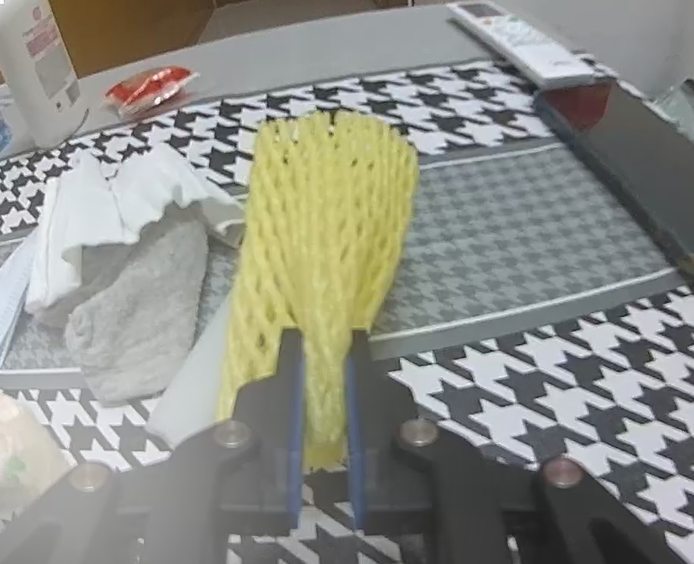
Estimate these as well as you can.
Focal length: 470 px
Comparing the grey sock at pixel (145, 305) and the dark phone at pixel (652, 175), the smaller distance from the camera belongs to the grey sock.
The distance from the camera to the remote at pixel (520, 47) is 0.306 m.
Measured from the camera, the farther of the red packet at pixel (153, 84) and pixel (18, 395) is the red packet at pixel (153, 84).
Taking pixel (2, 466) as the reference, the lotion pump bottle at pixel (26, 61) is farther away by 0.181 m.
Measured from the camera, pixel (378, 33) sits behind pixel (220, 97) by 0.058 m.
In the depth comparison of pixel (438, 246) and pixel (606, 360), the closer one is pixel (606, 360).
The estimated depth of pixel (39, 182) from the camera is 0.296 m.
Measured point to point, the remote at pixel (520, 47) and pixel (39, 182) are 0.383 m apart.
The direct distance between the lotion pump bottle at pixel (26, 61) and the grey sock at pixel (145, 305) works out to 0.264 m.
